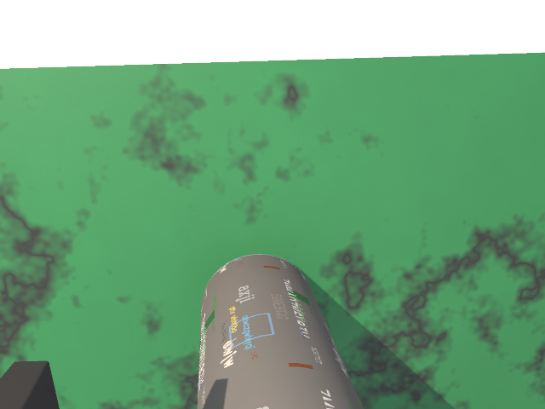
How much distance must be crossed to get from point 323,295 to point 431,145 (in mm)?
88

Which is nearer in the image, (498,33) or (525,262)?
(498,33)

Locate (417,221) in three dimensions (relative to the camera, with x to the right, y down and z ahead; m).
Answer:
(0.070, 0.008, 0.256)

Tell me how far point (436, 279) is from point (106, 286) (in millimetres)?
159

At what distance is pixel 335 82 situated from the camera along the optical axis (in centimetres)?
23.5

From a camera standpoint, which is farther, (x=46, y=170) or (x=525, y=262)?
(x=525, y=262)

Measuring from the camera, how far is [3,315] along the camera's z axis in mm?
246

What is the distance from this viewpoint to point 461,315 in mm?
272

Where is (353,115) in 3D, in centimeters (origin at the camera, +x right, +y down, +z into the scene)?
(3.7, -4.0, 24.0)

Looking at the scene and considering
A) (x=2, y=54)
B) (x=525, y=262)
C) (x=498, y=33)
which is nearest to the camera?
(x=2, y=54)

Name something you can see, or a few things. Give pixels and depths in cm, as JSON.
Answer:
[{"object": "can", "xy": [267, 342], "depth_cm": 17.0}]

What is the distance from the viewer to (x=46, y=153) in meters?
0.229

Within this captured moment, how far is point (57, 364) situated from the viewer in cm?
25.5

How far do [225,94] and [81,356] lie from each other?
0.142m

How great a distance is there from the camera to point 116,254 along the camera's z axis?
0.244m

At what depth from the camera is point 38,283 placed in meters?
0.244

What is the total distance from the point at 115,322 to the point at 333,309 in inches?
4.13

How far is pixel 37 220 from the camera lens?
23.6cm
